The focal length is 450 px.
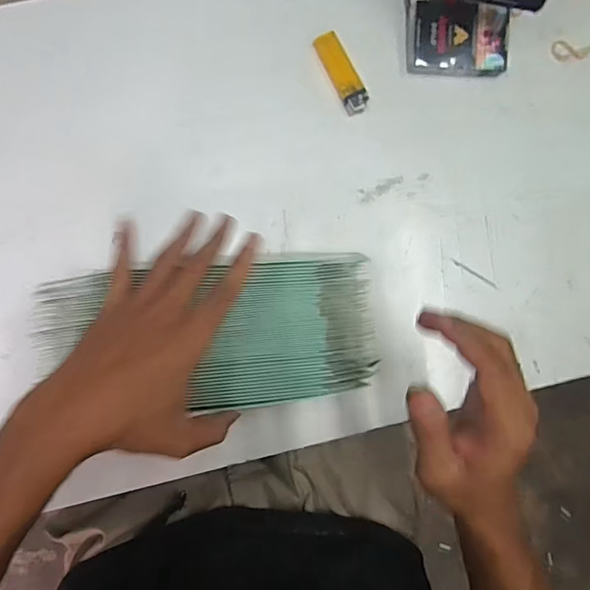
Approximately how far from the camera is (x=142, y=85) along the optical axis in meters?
0.439

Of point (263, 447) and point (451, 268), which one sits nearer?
point (263, 447)

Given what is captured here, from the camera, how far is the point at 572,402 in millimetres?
1265

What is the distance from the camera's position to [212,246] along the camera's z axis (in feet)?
1.080

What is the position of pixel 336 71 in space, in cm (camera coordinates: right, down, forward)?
(3.9, -21.9, 47.3)

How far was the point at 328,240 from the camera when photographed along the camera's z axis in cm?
46.2

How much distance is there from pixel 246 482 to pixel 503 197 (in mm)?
394

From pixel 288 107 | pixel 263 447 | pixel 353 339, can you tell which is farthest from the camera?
pixel 288 107

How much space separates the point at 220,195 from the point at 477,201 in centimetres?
26.1

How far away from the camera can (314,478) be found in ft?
1.576

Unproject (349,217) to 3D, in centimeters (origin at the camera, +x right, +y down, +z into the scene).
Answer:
(5.2, -7.6, 46.7)

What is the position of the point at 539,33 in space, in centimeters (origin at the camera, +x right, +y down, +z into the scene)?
(25.6, -27.5, 52.9)

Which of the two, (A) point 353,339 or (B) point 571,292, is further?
(B) point 571,292

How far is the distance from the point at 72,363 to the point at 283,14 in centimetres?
39.7

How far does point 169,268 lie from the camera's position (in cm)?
31.2

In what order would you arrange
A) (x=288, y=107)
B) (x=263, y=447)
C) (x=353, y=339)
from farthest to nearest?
(x=288, y=107), (x=263, y=447), (x=353, y=339)

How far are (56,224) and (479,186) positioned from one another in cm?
41.8

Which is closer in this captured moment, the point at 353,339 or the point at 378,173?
the point at 353,339

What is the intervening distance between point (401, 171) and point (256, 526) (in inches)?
15.15

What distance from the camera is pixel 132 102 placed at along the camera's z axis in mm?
436

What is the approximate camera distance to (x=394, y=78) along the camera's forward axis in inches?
19.24

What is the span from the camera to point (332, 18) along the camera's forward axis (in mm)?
478

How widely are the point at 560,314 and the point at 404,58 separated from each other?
0.308m
